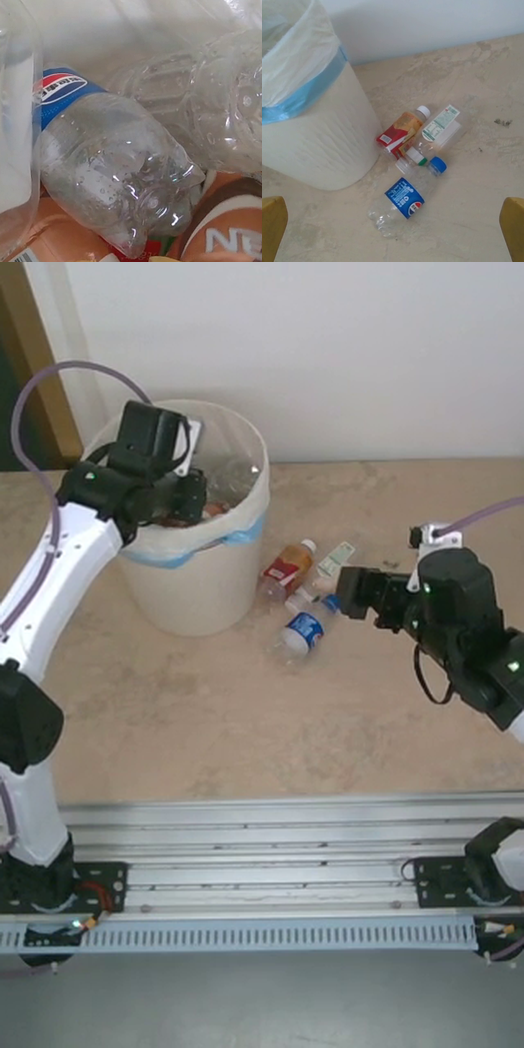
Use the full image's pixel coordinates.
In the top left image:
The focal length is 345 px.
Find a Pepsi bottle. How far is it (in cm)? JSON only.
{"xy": [103, 159], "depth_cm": 11.6}
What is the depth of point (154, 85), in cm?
15.4
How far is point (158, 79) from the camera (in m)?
0.155
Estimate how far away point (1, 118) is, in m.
0.118
